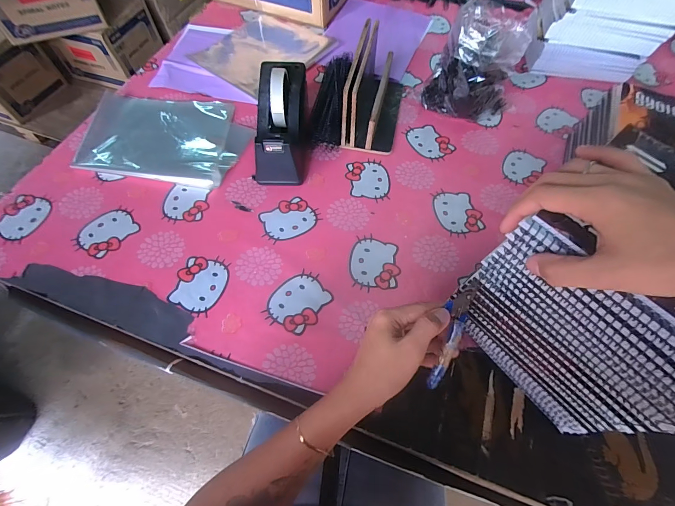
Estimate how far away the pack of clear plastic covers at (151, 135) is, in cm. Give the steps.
Endpoints: (88, 126), (244, 149)
True size ≈ 28.5 cm
Size in the image = √((244 − 88)² + (149 − 126)²) = 158 px
Focal length ≈ 330 px
Distance = focal length × true size / size in the image = 330 × 28.5 / 158 = 59.5 cm
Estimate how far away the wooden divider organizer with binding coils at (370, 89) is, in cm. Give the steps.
Endpoints: (377, 20), (359, 148)
True size ≈ 23.0 cm
Size in the image = √((377 − 359)² + (148 − 20)²) = 129 px
Distance = focal length × true size / size in the image = 330 × 23.0 / 129 = 58.8 cm
